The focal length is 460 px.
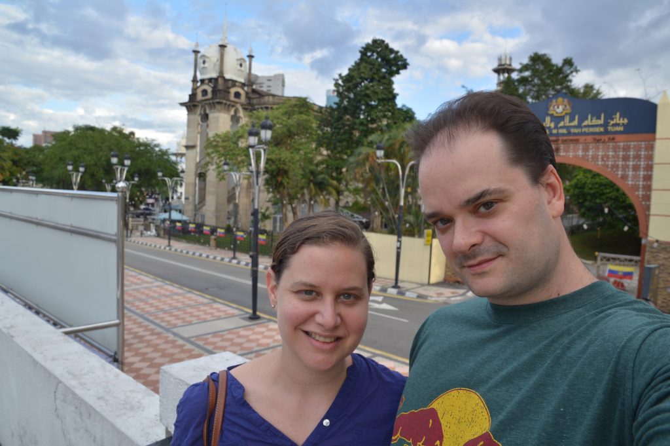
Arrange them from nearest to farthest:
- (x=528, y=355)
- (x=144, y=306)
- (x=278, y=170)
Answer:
1. (x=528, y=355)
2. (x=144, y=306)
3. (x=278, y=170)

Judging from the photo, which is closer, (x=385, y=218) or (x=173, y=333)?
(x=173, y=333)

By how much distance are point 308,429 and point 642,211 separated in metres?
16.4

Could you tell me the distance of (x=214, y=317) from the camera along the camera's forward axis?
37.9 ft

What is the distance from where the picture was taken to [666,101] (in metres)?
13.8

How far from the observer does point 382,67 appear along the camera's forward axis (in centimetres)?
2559

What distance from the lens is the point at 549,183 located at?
1282 mm

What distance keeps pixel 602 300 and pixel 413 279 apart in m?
16.9

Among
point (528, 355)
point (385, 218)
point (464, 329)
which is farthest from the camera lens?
point (385, 218)

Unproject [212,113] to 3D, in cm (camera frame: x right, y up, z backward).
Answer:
(-1066, 954, -4034)

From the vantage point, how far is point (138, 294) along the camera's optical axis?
553 inches

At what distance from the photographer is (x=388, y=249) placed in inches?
738

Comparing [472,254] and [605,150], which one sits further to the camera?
[605,150]

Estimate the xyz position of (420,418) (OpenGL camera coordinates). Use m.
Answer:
(0.24, -0.56, -1.31)

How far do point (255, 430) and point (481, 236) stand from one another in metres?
0.88

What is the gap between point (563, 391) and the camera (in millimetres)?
1020

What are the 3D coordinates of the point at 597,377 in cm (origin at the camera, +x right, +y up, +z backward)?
(56, -33, -98)

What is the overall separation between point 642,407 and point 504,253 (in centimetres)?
45

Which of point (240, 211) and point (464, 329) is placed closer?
point (464, 329)

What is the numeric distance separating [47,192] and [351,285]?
4.73 metres

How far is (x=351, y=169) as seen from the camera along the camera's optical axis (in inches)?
886

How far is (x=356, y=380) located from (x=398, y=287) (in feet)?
48.5

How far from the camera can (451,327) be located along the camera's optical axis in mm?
1516
